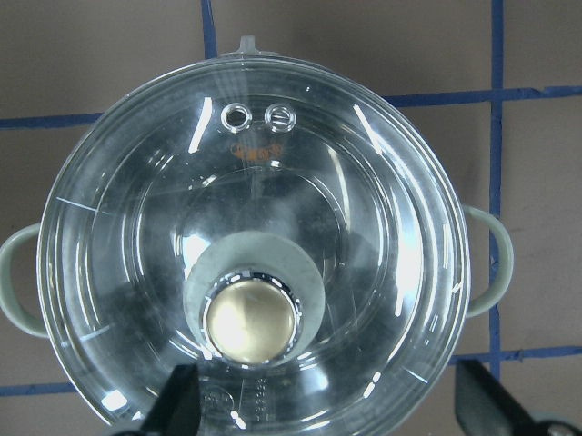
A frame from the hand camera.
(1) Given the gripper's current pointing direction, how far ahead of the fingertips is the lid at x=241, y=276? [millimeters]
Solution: 25 mm ahead.
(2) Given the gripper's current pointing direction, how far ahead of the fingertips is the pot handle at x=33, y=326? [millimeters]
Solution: 89 mm ahead.
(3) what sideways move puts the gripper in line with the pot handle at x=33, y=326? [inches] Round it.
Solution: Estimate: 7 in left.
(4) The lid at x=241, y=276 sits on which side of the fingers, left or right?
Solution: Left, I think.
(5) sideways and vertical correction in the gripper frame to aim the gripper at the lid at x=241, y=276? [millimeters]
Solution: It's 34 mm left and 32 mm up in the gripper's frame.
